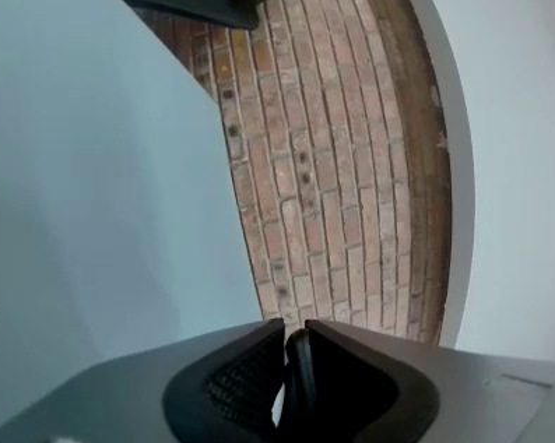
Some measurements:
Compared with the surface at [449, 49], the surface at [407, 287] is farther from the lens by 27.2 cm.
The photo places the surface at [333, 97] at a depth of 54.6 cm.
In the depth comparison of the surface at [169, 301] and the surface at [368, 63], the closer one is the surface at [169, 301].
In camera coordinates, the surface at [243, 199] has a depth of 60.2 cm.
